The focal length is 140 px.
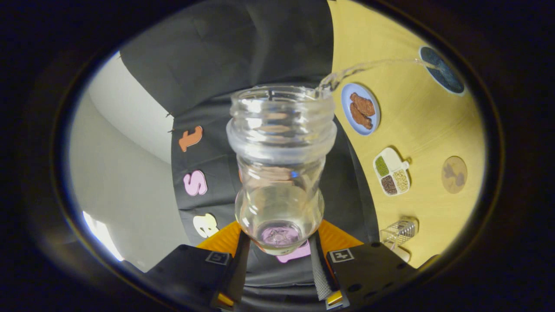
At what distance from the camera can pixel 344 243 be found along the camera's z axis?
8.4cm

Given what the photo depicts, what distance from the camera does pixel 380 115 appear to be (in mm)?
323

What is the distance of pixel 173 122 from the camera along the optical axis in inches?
47.59

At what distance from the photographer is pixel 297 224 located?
0.307ft

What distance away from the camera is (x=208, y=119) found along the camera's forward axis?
104.3cm

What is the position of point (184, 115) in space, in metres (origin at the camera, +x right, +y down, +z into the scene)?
(-0.978, -0.531, 1.118)

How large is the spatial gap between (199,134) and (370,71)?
121.2cm

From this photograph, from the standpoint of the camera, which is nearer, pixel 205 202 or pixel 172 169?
pixel 205 202

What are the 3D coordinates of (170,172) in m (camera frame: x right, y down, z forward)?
(-2.244, 0.260, 2.215)

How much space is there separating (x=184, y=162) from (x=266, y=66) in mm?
1078

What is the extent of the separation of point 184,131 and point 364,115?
1398 mm

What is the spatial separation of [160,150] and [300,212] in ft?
9.18

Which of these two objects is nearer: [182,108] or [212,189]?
[212,189]

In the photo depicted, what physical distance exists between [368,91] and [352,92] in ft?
0.31

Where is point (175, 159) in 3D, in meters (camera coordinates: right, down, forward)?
(-0.992, -0.023, 1.068)

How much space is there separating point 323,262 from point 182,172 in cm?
127.7

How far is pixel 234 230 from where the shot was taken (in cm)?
10.8

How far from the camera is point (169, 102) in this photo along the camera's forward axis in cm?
89.9

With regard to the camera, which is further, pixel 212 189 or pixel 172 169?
pixel 172 169

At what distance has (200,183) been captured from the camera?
911mm

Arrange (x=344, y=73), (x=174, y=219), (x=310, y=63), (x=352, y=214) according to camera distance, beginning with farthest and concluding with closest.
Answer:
(x=174, y=219), (x=310, y=63), (x=352, y=214), (x=344, y=73)

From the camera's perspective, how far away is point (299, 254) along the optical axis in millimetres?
648

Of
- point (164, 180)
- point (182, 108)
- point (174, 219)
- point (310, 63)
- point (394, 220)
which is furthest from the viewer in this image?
point (164, 180)
